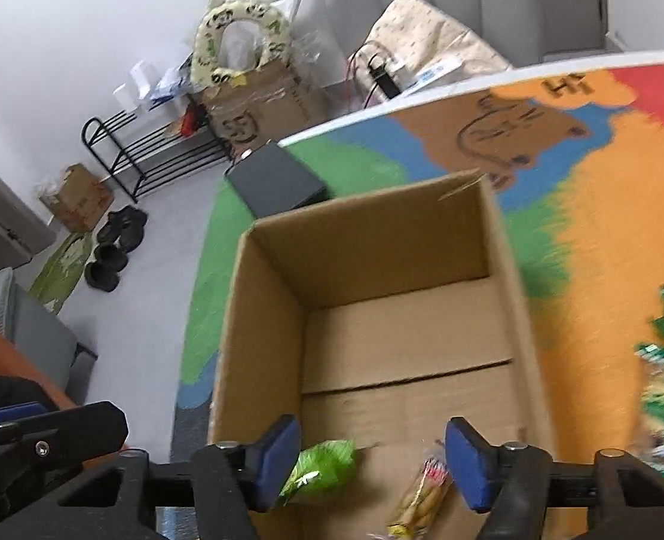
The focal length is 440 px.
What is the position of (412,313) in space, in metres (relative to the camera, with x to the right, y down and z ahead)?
(0.058, 0.031, 0.320)

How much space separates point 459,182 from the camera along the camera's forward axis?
0.831ft

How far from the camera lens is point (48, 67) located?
176.7 centimetres

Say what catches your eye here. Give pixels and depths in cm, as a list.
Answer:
- yellow-red snack bar (419, 500): 22.7 cm
- open cardboard box (267, 318): 28.8 cm
- green snack packet (321, 470): 23.9 cm

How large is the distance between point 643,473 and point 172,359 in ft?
4.97

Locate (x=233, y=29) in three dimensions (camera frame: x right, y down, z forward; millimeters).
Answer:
(-377, -903, 1471)

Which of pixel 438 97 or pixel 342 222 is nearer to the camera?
pixel 342 222

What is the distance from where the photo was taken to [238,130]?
71.08 inches

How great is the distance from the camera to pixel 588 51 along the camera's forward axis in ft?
5.55

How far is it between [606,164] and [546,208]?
0.283 feet

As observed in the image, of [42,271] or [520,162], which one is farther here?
[42,271]

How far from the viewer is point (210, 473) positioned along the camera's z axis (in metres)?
0.08

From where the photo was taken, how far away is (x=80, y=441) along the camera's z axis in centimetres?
12.9

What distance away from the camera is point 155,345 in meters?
1.50

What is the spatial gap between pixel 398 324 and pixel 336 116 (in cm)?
180.0

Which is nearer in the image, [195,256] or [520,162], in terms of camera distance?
[520,162]

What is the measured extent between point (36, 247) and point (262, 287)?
2938mm

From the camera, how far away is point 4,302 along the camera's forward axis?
120.4 cm
